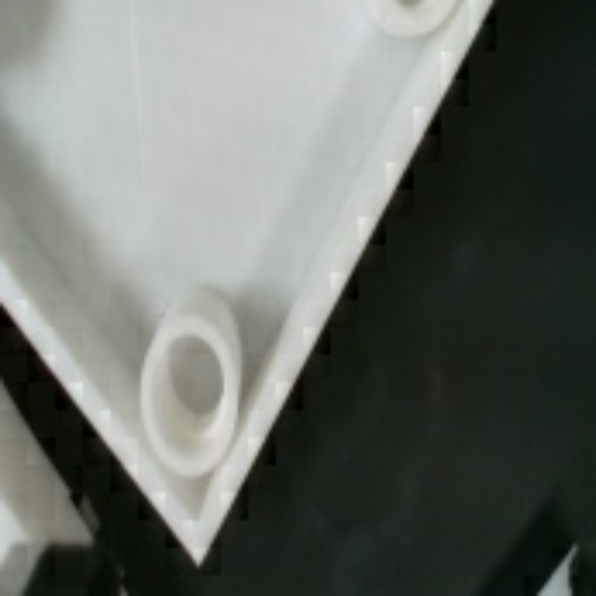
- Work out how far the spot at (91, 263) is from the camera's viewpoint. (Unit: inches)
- 8.1 inches
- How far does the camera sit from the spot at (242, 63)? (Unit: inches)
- 7.9 inches
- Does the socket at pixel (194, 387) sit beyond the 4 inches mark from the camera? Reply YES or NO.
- YES
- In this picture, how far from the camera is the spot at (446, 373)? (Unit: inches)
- 8.8 inches
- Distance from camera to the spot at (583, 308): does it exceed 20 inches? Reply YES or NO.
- NO
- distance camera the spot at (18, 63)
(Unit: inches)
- 7.7 inches
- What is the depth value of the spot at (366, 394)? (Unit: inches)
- 8.7 inches
